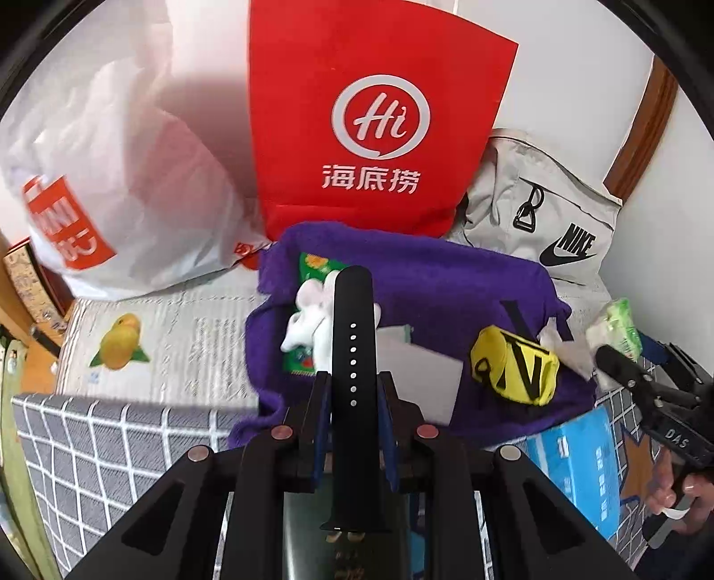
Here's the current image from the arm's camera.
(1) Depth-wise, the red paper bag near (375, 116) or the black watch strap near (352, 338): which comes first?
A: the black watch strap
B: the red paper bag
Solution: A
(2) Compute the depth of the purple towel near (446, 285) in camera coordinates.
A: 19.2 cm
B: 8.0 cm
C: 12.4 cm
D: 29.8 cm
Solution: D
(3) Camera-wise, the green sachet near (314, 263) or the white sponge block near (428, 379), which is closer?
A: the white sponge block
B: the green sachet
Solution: A
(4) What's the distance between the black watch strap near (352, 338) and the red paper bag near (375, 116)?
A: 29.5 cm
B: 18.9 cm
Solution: B
